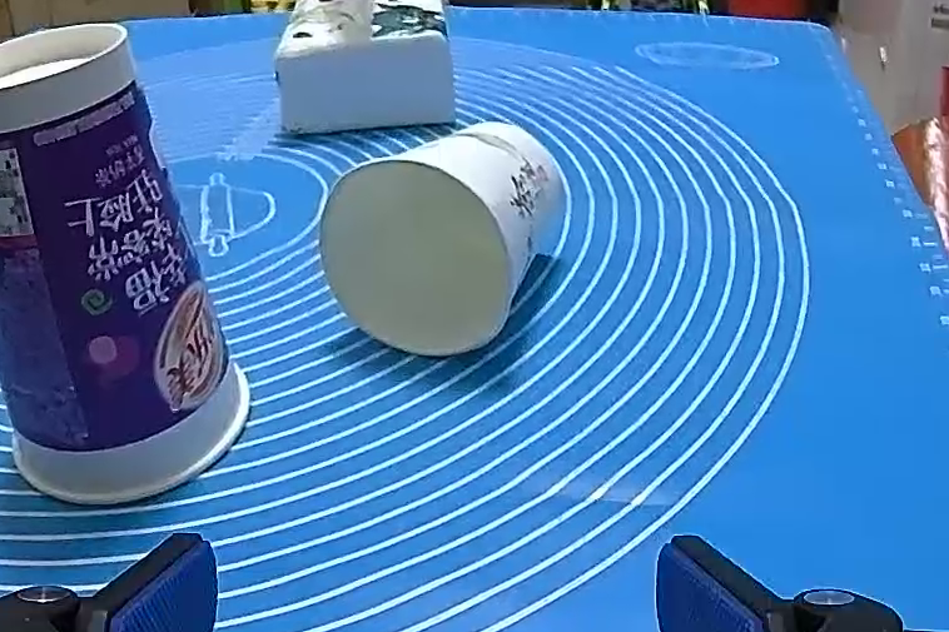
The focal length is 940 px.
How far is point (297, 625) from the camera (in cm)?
22.5
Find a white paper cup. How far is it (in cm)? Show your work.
Position in the image: (428, 239)
Edge pixels: (417, 149), (484, 343)
Apparent size = sqrt((484 - 417)^2 + (343 - 149)^2) = 205 px
Real size: about 6.5 cm
Distance from the camera = focal length * real size / apparent size = 940 * 6.5 / 205 = 29.8 cm
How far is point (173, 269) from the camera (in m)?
0.254
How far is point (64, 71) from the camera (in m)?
0.210
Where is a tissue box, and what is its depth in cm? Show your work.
Position in the image: (352, 64)
Edge pixels: (274, 61), (449, 47)
Apparent size = sqrt((449 - 274)^2 + (61 - 47)^2) = 176 px
Real size: about 8.9 cm
Distance from the camera = focal length * real size / apparent size = 940 * 8.9 / 176 = 47.5 cm
